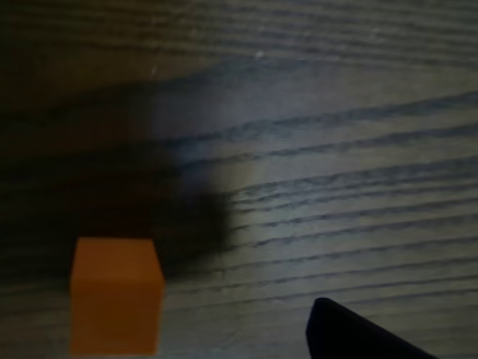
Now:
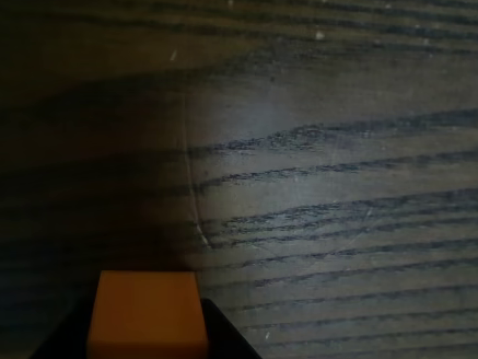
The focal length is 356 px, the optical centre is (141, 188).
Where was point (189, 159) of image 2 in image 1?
[168, 148]
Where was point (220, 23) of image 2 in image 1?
[186, 46]
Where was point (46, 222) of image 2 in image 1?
[57, 201]
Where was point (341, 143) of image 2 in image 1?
[282, 134]
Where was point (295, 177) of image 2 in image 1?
[249, 161]
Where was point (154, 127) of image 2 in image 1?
[141, 124]
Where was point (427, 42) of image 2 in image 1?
[337, 58]
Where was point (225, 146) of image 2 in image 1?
[194, 137]
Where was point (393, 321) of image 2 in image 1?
[336, 278]
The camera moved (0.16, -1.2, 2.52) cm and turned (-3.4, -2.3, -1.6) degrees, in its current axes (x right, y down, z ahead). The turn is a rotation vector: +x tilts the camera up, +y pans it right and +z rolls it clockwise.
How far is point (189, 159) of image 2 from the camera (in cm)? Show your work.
In image 1: (168, 148)
Lens distortion: small
With the camera's turn undone = (168, 148) rotated by (3.4, 2.3, 1.6) degrees = (184, 127)
Disparity in y = 127 - 159 = -32 px
Pixels from centre = 127 - 188 = -61 px
Depth = (focal length * move down - pixels from centre * move ahead) / disparity = (356 * (-1.2) - (-61) * 2.52) / (-32) = (-427.2 - (-153.72)) / (-32) = -273.48 / (-32) = 8.5 cm
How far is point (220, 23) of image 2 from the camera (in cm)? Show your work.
In image 1: (186, 46)
Lens distortion: small
With the camera's turn undone = (186, 46) rotated by (3.4, 2.3, 1.6) degrees = (206, 21)
Disparity in x = 206 - 220 = -14 px
Pixels from centre = 206 - 141 = 65 px
Depth = (focal length * move right - pixels from centre * move ahead) / disparity = (356 * 0.16 - 65 * 2.52) / (-14) = (56.96 - 163.8) / (-14) = -106.84 / (-14) = 7.6 cm
